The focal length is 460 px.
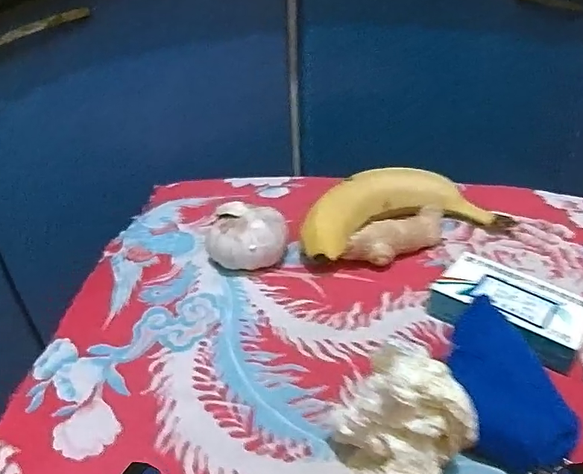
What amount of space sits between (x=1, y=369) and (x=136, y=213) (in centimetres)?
29.3

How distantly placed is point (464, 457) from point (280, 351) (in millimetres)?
111

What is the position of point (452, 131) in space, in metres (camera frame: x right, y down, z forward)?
(0.212, -0.151, 0.590)

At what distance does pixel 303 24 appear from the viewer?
47.2cm

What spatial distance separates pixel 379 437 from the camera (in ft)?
0.487

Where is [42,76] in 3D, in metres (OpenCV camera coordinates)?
(-0.263, -0.179, 0.413)

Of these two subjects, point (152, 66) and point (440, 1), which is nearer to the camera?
point (152, 66)

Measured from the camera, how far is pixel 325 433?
0.630 feet

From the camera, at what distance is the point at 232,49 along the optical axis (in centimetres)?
46.7

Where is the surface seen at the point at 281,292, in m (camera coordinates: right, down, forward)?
(-0.006, 0.034, 0.284)

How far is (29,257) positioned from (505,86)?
2.140 feet

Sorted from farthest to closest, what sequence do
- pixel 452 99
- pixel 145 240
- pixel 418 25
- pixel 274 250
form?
pixel 452 99 → pixel 418 25 → pixel 145 240 → pixel 274 250

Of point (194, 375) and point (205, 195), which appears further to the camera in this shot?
point (205, 195)

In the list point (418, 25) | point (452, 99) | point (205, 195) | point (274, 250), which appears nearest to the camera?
point (274, 250)

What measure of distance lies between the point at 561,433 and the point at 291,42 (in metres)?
0.458

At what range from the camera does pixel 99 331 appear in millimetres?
269

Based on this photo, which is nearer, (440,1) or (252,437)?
(252,437)

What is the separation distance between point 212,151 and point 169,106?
7.5 cm

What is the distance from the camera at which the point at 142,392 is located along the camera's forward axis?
0.223 m

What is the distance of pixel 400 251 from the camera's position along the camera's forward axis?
0.994 ft

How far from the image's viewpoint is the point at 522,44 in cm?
54.4

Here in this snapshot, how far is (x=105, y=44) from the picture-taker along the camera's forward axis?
42.2 centimetres

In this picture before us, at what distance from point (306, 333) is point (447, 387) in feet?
0.393
